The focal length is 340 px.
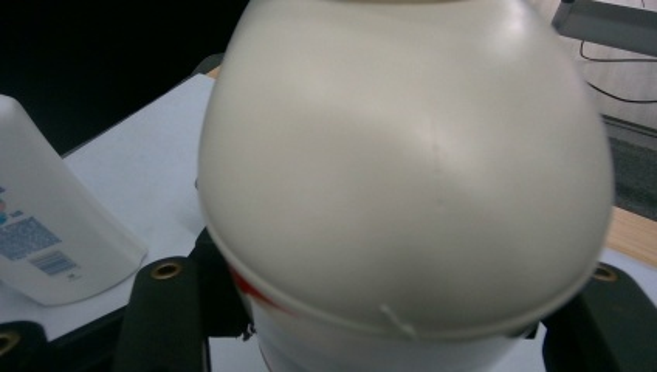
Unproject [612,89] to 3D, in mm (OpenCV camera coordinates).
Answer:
(1300, -440, 1526)

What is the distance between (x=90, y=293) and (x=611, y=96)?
1959mm

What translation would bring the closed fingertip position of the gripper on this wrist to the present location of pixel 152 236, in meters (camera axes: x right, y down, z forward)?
(-0.198, 0.048, 0.250)

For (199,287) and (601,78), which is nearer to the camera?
(199,287)

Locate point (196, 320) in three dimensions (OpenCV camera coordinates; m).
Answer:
(-0.024, 0.024, 0.061)

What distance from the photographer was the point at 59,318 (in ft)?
1.02

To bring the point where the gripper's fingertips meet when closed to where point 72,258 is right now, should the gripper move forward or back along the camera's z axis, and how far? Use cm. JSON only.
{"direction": "forward", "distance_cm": 16.9}

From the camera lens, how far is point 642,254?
1.088 feet

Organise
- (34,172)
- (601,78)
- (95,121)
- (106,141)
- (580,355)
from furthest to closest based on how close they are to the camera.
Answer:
(601,78)
(95,121)
(106,141)
(34,172)
(580,355)

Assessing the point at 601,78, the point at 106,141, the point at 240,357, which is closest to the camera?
the point at 240,357

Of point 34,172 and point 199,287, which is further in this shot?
point 34,172

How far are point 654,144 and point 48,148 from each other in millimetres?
1813

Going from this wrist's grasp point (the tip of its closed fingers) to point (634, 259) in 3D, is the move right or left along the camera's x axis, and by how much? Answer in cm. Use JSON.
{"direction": "right", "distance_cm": 28.7}

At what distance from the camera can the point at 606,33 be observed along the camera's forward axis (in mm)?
1326

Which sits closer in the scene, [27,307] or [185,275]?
[185,275]

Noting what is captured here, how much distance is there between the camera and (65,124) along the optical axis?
1.18 m

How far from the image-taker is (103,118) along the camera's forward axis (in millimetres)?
1269

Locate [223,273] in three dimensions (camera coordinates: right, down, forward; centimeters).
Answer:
(-2.5, 2.1, 8.1)

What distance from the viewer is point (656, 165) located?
4.064ft

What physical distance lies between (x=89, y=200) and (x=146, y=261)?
0.10 metres

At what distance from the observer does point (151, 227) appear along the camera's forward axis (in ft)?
1.21

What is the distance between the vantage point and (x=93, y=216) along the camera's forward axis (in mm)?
277

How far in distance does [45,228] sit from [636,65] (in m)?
2.28

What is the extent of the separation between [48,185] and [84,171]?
223 mm

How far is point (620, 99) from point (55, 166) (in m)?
1.97

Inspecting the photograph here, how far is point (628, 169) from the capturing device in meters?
1.23

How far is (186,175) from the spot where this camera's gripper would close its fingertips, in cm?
35.6
